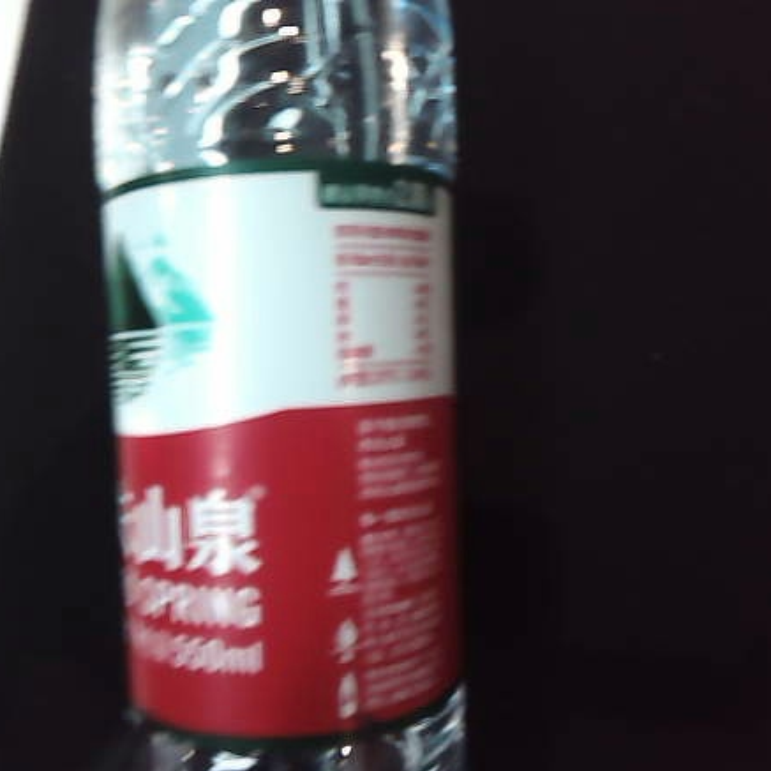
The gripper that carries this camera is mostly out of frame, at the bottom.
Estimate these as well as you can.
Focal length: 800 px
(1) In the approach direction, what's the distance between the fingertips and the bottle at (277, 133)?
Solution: 2.3 in.
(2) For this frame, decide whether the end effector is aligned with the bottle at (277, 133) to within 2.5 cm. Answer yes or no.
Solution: No.
